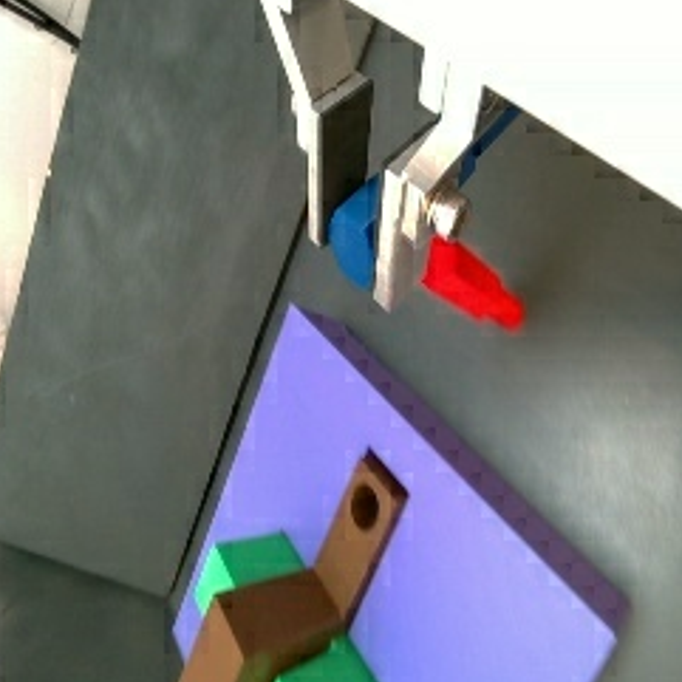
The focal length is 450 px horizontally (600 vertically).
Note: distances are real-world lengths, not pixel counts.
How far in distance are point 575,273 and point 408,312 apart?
0.109m

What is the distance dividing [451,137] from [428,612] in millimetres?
186

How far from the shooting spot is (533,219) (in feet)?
0.883

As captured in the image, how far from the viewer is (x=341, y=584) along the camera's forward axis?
9.84 inches

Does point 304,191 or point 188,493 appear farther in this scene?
point 188,493

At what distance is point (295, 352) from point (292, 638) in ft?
0.453

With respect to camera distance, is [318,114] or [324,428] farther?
[324,428]

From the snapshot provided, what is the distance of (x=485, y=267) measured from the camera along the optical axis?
0.216m

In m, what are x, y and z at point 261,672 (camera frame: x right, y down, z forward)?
(-0.037, 0.117, 0.208)

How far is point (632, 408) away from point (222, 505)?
27.6 cm

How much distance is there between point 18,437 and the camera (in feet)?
1.354

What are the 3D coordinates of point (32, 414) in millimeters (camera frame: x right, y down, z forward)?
(-289, 52, 409)

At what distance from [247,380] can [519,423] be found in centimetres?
25.2

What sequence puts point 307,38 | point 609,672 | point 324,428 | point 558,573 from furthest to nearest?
point 324,428 > point 609,672 > point 558,573 > point 307,38

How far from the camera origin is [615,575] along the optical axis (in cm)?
22.3

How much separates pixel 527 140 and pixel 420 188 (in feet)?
0.665

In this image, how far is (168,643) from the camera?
43.0cm

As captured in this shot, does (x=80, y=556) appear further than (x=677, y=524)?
Yes

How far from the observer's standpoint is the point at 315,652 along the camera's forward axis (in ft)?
0.786

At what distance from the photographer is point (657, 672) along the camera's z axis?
0.209 m

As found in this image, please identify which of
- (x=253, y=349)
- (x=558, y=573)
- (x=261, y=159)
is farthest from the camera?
(x=253, y=349)

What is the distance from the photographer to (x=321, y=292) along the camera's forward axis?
1.229 feet

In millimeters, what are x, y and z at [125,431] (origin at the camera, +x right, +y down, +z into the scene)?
(-204, 65, 417)
